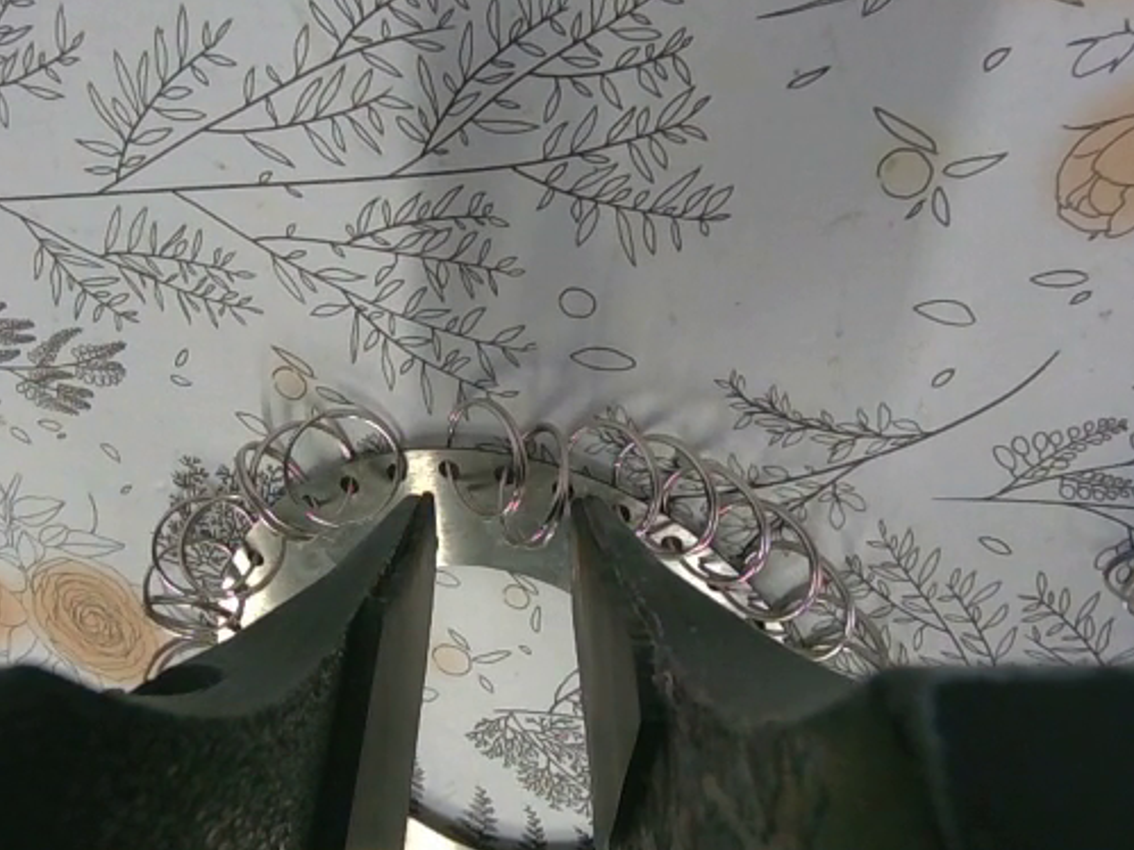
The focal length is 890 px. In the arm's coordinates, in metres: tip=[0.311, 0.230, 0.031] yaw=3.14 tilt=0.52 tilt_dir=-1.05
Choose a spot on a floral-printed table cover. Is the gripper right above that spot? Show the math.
Floral-printed table cover: at (805, 160)
Where the gripper would land: (538, 452)
Error right in the picture: about 0.041 m
Error up in the picture: about 0.056 m
Picture right, in the arm's axes = (cos(yaw), sin(yaw)) = (cos(3.14), sin(3.14)) = (-1.000, 0.002)
Picture up, in the arm's axes = (-sin(yaw), cos(yaw)) = (-0.002, -1.000)
Move = error right * picture right + error up * picture up = 0.041 * (-1.000, 0.002) + 0.056 * (-0.002, -1.000) = (-0.041, -0.056) m
Target = tip + move = (0.311, 0.230) + (-0.041, -0.056) = (0.270, 0.174) m
Distance to move = sqrt((-0.041)^2 + (-0.056)^2) = 0.069 m
Lined up (within 0.02 m)? 0.069 >= 0.02, so no
